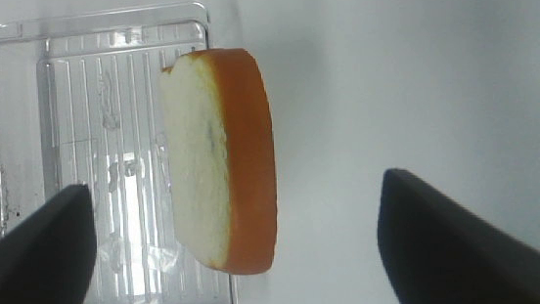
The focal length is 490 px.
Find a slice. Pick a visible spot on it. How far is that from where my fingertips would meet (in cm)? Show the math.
Where the fingertips would meet: pixel (228, 212), depth ≈ 12.0 cm
Slice: pixel (217, 114), depth ≈ 19.6 cm
Forward = object depth − fingertip depth = 19.6 − 12.0 = 7.6 cm
Right of the fingertips ≈ -0.4 cm
Down from the fingertips ≈ -1.9 cm
Distance = √(forward² + right² + down²) = √(7.6² + (-0.4)² + (-1.9)²) = 7.8 cm
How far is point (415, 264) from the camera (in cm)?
10.0
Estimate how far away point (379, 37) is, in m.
0.31
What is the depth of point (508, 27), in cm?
30.2
